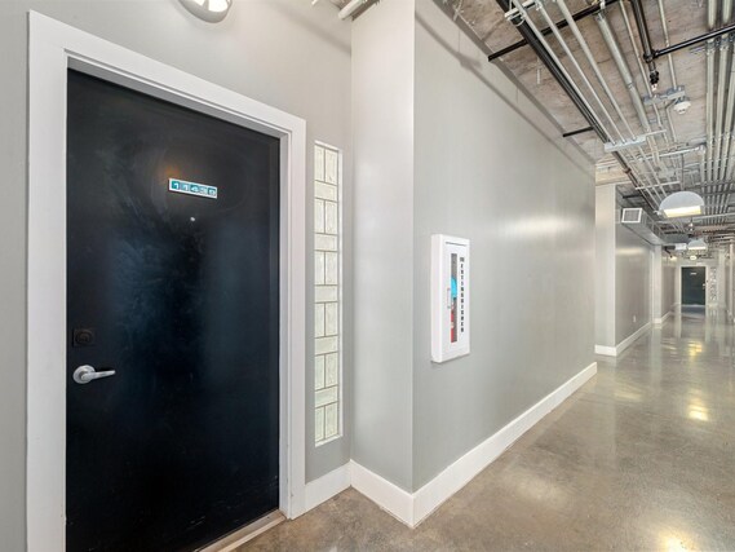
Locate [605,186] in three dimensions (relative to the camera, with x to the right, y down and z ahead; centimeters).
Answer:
(454, -171, 675)

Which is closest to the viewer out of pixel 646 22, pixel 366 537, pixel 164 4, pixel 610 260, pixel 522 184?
pixel 164 4

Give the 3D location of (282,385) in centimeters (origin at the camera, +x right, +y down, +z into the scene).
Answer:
(-52, 66, 201)

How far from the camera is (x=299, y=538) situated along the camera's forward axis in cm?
185

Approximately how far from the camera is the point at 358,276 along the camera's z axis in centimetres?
232

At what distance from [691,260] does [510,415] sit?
70.9 ft

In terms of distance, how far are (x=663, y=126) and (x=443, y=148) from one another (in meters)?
3.38

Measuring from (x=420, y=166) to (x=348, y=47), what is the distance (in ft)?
3.42

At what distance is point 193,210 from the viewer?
1.67 meters

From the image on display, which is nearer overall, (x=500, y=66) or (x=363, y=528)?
(x=363, y=528)

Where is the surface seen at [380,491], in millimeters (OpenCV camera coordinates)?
(75, 1369, 2154)

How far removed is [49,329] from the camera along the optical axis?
1218 millimetres

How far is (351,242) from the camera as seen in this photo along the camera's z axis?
2.33 m

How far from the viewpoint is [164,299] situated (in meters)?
1.58

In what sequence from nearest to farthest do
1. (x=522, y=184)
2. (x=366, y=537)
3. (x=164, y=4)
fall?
(x=164, y=4)
(x=366, y=537)
(x=522, y=184)

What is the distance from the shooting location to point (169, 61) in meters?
1.52

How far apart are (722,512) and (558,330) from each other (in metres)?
2.00

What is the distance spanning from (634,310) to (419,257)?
358 inches

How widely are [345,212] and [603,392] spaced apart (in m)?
4.33

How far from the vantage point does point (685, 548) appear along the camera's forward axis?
1.90 metres

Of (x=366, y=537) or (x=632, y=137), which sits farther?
(x=632, y=137)

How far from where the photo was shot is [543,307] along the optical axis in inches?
144

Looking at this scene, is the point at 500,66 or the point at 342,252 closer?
the point at 342,252
